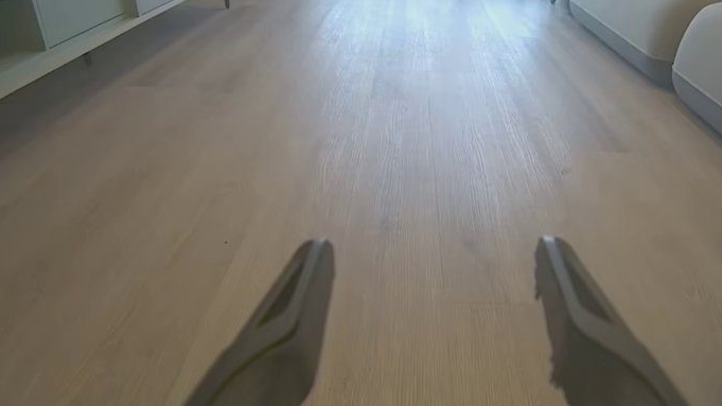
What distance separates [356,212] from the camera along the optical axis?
1.07 m

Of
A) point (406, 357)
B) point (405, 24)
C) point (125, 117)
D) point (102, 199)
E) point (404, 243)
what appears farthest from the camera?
point (405, 24)

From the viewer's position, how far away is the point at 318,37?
6.995 ft

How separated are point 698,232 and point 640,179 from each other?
0.22 meters

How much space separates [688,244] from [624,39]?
3.902 feet

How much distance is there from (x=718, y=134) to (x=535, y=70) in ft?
2.26

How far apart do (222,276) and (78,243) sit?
28.9cm

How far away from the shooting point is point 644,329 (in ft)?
2.53

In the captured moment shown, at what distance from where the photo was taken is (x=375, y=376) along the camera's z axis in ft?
2.39

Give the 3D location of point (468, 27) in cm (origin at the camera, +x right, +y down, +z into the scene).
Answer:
(48.9, -81.3, 232.7)

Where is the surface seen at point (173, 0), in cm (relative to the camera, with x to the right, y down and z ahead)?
(-64.5, -70.7, 190.6)

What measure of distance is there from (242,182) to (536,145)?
730 millimetres

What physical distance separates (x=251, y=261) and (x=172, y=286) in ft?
0.42

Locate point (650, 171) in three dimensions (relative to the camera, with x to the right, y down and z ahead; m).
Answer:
(0.715, -0.079, 1.189)

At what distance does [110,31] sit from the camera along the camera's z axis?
1555mm

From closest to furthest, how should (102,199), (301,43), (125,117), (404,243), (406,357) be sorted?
(406,357) → (404,243) → (102,199) → (125,117) → (301,43)

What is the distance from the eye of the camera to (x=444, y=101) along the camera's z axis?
1564mm

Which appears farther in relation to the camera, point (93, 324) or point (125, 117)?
point (125, 117)

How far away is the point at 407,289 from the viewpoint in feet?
2.86

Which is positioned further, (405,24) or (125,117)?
(405,24)

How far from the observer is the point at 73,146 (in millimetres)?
1338

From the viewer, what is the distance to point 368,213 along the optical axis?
41.84 inches

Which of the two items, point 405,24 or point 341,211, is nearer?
point 341,211
